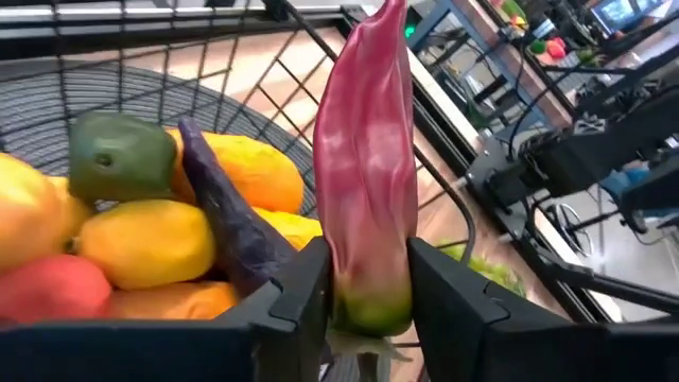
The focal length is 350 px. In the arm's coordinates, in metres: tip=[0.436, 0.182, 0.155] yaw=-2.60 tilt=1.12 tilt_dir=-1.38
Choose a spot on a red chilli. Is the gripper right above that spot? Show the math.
Red chilli: pixel (366, 170)
Where the gripper would land: (373, 253)
Offset right in the image ≈ -0.016 m
Offset up in the image ≈ 0.013 m
Image right, in the arm's axes = (cos(yaw), sin(yaw)) = (cos(-2.60), sin(-2.60)) = (-0.857, -0.516)
Image up, in the arm's axes = (-sin(yaw), cos(yaw)) = (0.516, -0.857)
Move = offset right × image right + offset up × image up = -0.016 × (-0.857, -0.516) + 0.013 × (0.516, -0.857) = (0.020, -0.003) m
New position = tip + move = (0.436, 0.182) + (0.020, -0.003) = (0.456, 0.179) m
Distance to move = √(0.020² + (-0.003)²) = 0.02022 m
Lined up (within 0.02 m)? 0.02022 ≥ 0.02, so no
